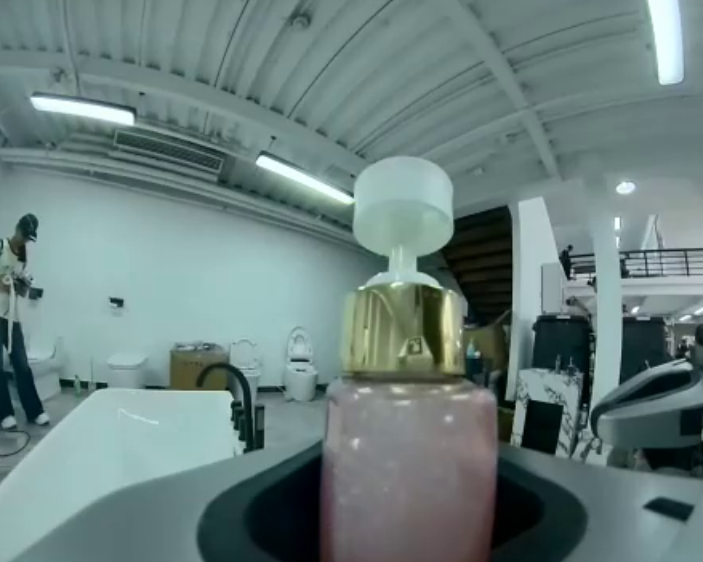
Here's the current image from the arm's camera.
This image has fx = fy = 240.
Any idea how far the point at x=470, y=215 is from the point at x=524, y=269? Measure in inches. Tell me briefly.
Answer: Going straight from the point at x=470, y=215 to the point at x=524, y=269 covers 41.9 in.
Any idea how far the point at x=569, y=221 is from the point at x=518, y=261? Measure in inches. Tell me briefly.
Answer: Going straight from the point at x=569, y=221 to the point at x=518, y=261 covers 187.3 in.
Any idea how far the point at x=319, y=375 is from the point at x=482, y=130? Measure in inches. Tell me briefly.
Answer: Going straight from the point at x=319, y=375 to the point at x=482, y=130 covers 145.3 in.
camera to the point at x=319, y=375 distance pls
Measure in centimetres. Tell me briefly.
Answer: The point at x=319, y=375 appears at a camera distance of 362.2 cm.
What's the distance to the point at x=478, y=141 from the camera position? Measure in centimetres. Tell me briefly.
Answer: The camera sees the point at x=478, y=141 at a depth of 200.2 cm.
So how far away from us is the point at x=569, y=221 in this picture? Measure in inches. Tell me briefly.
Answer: Looking through the camera, the point at x=569, y=221 is about 187.6 in away.
